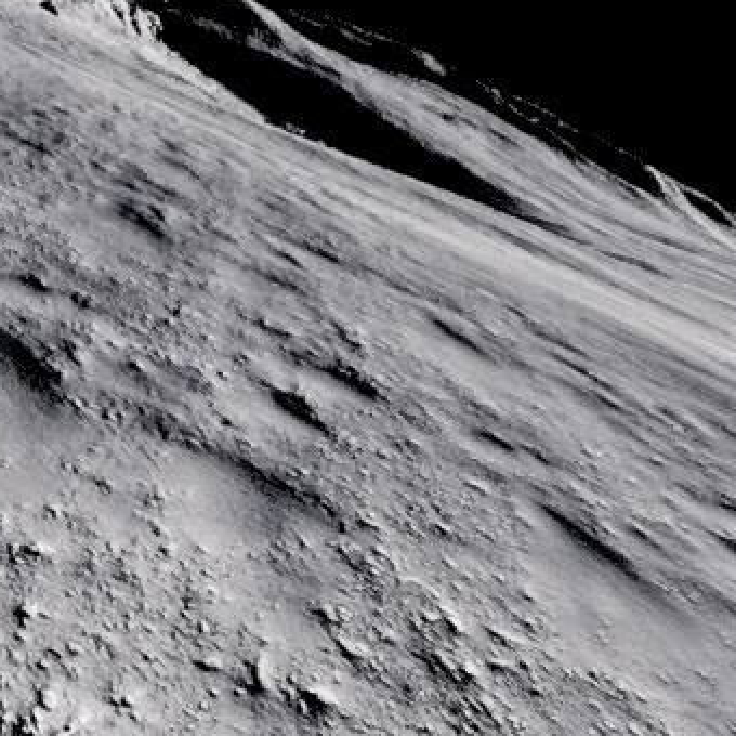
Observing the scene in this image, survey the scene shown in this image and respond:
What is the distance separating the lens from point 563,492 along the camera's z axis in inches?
232

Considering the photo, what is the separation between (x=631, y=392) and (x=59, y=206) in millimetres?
7657

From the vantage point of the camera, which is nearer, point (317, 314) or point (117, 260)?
point (117, 260)

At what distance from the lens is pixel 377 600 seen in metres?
3.55

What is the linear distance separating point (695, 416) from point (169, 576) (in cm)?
890

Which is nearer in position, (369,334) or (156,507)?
(156,507)

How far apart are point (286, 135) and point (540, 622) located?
186 feet

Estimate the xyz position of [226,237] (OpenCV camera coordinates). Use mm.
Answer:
(-1819, -1662, 8569)

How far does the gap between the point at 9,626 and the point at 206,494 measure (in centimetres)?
138

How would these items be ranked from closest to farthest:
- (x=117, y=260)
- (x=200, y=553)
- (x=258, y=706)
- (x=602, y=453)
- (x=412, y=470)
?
(x=258, y=706), (x=200, y=553), (x=412, y=470), (x=117, y=260), (x=602, y=453)

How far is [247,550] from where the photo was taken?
11.3ft

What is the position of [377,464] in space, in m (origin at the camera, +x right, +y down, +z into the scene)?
(0.04, 0.67, 4.91)

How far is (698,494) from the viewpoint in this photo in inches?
285

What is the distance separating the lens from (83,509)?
3151mm

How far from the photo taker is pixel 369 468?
4.80 metres

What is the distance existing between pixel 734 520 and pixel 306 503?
190 inches

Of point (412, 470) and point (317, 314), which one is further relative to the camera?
point (317, 314)

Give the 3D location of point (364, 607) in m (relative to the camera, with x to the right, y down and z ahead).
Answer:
(-0.03, 1.18, 3.46)

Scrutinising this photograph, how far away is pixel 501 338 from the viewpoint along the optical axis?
9728 millimetres

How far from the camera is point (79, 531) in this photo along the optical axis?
3.01 metres

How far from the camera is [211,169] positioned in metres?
12.3

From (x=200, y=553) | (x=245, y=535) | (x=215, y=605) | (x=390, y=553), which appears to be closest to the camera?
(x=215, y=605)

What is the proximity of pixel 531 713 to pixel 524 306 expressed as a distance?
9.85 m
